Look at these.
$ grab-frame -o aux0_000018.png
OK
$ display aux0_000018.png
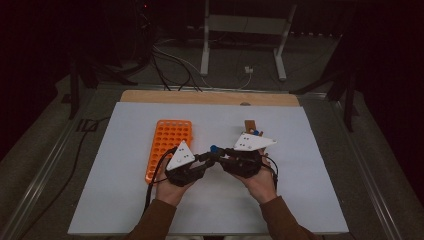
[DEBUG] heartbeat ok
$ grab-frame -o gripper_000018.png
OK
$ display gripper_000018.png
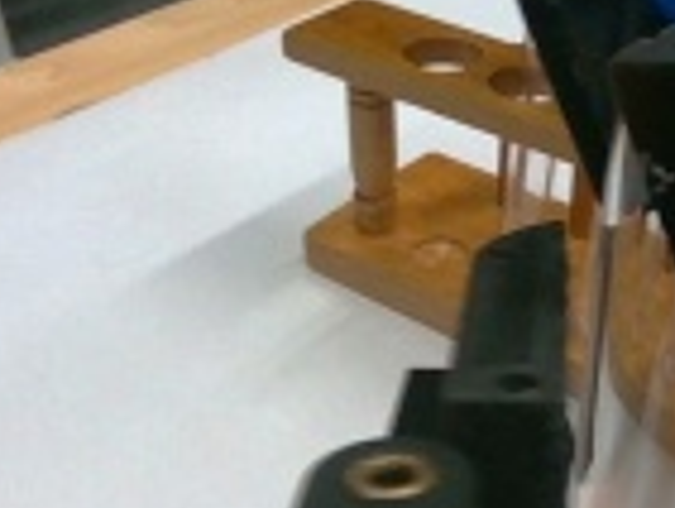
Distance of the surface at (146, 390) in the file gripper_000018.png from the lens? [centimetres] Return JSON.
{"result_cm": 31.8}
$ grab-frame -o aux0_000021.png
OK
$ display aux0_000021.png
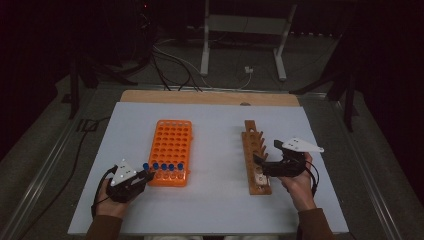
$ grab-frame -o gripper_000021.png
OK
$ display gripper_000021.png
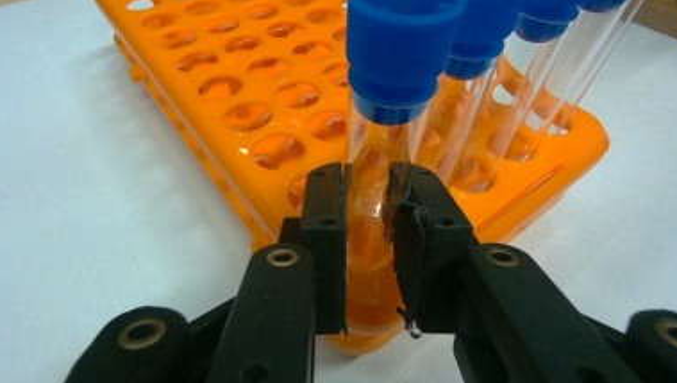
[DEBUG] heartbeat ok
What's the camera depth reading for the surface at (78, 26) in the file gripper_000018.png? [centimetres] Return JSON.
{"result_cm": 206.5}
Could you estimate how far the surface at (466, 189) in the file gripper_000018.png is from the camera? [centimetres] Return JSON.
{"result_cm": 36.5}
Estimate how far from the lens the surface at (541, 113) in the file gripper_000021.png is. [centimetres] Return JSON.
{"result_cm": 12.4}
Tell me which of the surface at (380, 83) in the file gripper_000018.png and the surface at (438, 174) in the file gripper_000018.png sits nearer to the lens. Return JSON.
{"result": "surface at (380, 83) in the file gripper_000018.png"}
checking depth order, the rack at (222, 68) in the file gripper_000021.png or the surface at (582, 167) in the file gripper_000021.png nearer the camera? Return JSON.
{"result": "surface at (582, 167) in the file gripper_000021.png"}
